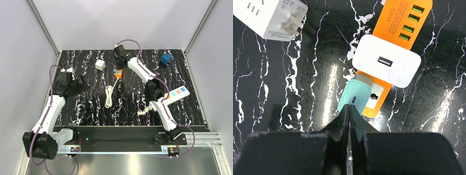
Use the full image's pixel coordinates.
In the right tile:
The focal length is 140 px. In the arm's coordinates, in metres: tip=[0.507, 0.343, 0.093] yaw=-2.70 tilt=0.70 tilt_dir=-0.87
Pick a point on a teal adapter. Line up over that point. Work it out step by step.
Teal adapter: at (355, 95)
Where the gripper would land: (360, 91)
Gap right in the picture ~ 0.006 m, ignoring height (the point only appears left of the landing spot because of the viewpoint)
Gap up in the picture ~ 0.014 m, ignoring height (the point only appears below the landing spot because of the viewpoint)
Picture right, in the arm's axes = (cos(yaw), sin(yaw)) = (cos(-2.70), sin(-2.70)) = (-0.904, -0.427)
Picture up, in the arm's axes = (-sin(yaw), cos(yaw)) = (0.427, -0.904)
Move = gap right * picture right + gap up * picture up = 0.006 * (-0.904, -0.427) + 0.014 * (0.427, -0.904) = (0.001, -0.015) m
New position = tip + move = (0.507, 0.343) + (0.001, -0.015) = (0.508, 0.328) m
Length of the move = sqrt(0.001**2 + (-0.015)**2) = 0.015 m
Already lined up (within 0.02 m)? 0.015 < 0.02, so yes
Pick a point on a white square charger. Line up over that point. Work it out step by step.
White square charger: at (387, 60)
Where the gripper would land: (360, 91)
Gap right in the picture ~ 0.036 m
Gap up in the picture ~ 0.048 m
Picture right, in the arm's axes = (cos(yaw), sin(yaw)) = (cos(-2.70), sin(-2.70)) = (-0.904, -0.427)
Picture up, in the arm's axes = (-sin(yaw), cos(yaw)) = (0.427, -0.904)
Move = gap right * picture right + gap up * picture up = 0.036 * (-0.904, -0.427) + 0.048 * (0.427, -0.904) = (-0.012, -0.059) m
New position = tip + move = (0.507, 0.343) + (-0.012, -0.059) = (0.495, 0.284) m
Length of the move = sqrt((-0.012)**2 + (-0.059)**2) = 0.060 m
Already lined up (within 0.02 m)? 0.060 >= 0.02, so no
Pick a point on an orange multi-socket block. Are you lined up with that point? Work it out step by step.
Orange multi-socket block: at (407, 22)
Where the gripper would land: (360, 91)
Gap right in the picture ~ 0.058 m
Gap up in the picture ~ 0.091 m
Picture right, in the arm's axes = (cos(yaw), sin(yaw)) = (cos(-2.70), sin(-2.70)) = (-0.904, -0.427)
Picture up, in the arm's axes = (-sin(yaw), cos(yaw)) = (0.427, -0.904)
Move = gap right * picture right + gap up * picture up = 0.058 * (-0.904, -0.427) + 0.091 * (0.427, -0.904) = (-0.014, -0.107) m
New position = tip + move = (0.507, 0.343) + (-0.014, -0.107) = (0.493, 0.236) m
Length of the move = sqrt((-0.014)**2 + (-0.107)**2) = 0.108 m
Lined up (within 0.02 m)? 0.108 >= 0.02, so no
